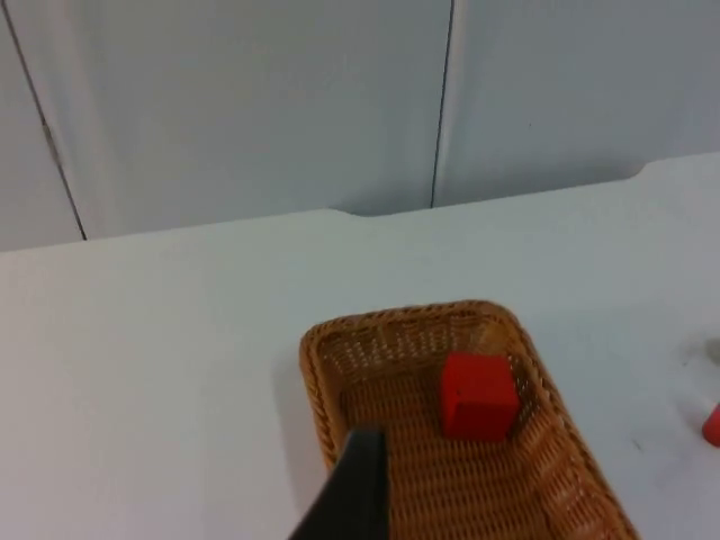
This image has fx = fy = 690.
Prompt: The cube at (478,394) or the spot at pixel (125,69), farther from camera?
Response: spot at pixel (125,69)

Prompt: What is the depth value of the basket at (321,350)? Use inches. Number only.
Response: 22.2

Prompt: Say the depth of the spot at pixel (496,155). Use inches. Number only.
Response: 32.4

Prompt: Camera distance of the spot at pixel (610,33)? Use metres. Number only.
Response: 0.740

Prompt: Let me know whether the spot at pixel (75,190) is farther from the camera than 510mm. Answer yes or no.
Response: yes

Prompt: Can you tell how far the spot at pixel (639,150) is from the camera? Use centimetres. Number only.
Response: 89.0

